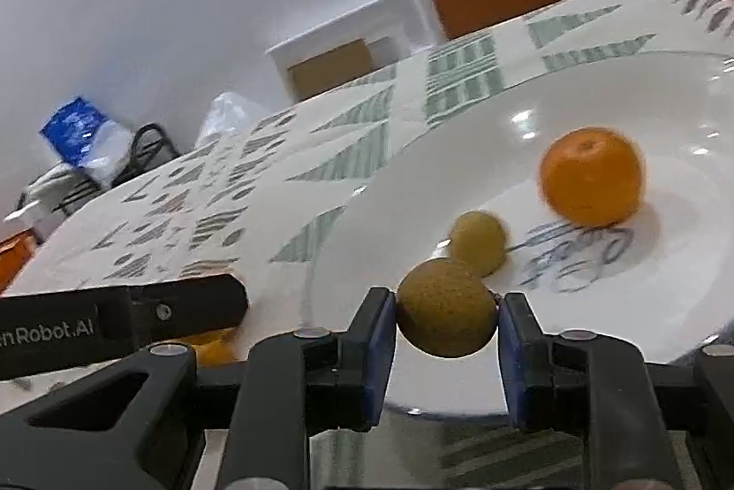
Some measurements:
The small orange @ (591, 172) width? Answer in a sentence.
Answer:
The small orange @ (591, 172) is roughly 1.7 in across.
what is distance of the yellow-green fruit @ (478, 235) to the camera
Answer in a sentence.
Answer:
The distance between the camera and the yellow-green fruit @ (478, 235) comes out to 10.6 in.
